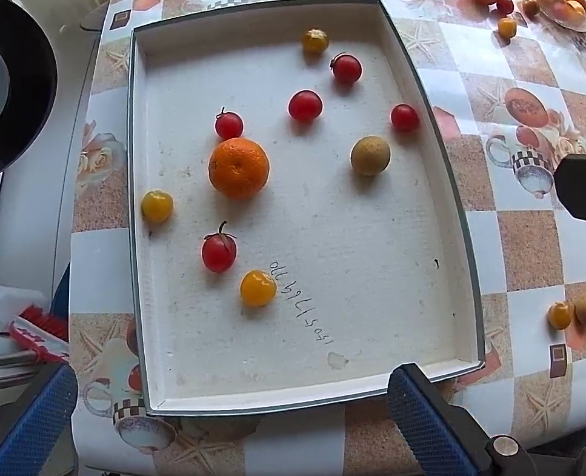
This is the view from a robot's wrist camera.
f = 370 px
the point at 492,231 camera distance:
26 cm
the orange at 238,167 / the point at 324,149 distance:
7 cm
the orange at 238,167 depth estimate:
22 cm
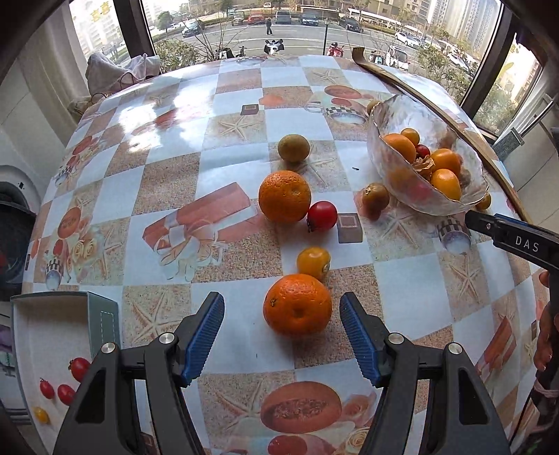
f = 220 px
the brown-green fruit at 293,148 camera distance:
17 cm
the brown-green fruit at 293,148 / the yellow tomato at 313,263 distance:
10 cm
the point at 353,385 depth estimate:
11 cm
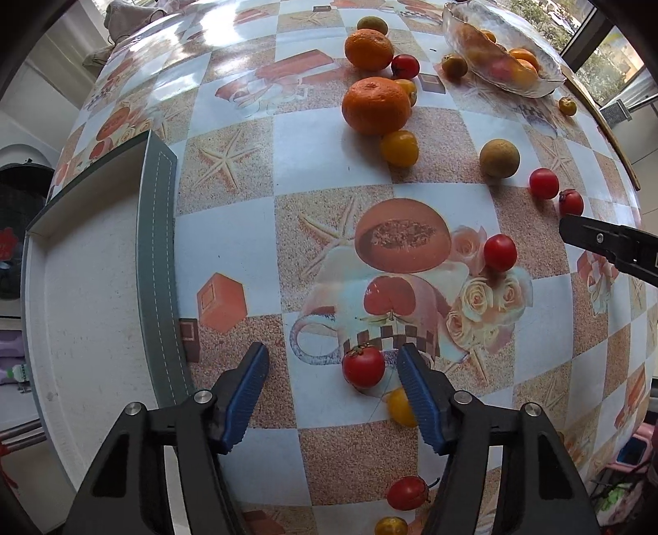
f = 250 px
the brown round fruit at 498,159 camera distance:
11 cm
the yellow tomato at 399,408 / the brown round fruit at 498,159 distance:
15 cm
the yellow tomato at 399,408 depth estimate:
11 cm
